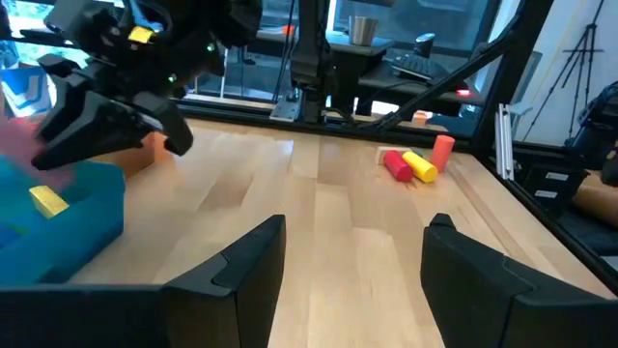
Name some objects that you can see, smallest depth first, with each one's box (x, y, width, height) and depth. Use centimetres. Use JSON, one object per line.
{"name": "blue fabric bin", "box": [0, 156, 126, 130], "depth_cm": 24.0}
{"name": "yellow block", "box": [29, 186, 40, 33], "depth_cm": 28.9}
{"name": "yellow cylinder", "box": [403, 152, 35, 31], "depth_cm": 49.8}
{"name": "red cylinder", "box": [383, 151, 30, 31], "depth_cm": 51.7}
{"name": "red cylinder", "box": [430, 135, 25, 37], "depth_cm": 53.3}
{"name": "wooden block", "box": [376, 146, 35, 19], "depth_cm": 54.1}
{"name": "metal cup", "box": [349, 16, 30, 30], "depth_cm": 92.8}
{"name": "black keyboard", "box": [392, 54, 57, 26], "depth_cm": 100.1}
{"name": "black tripod", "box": [522, 0, 82, 141], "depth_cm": 270.3}

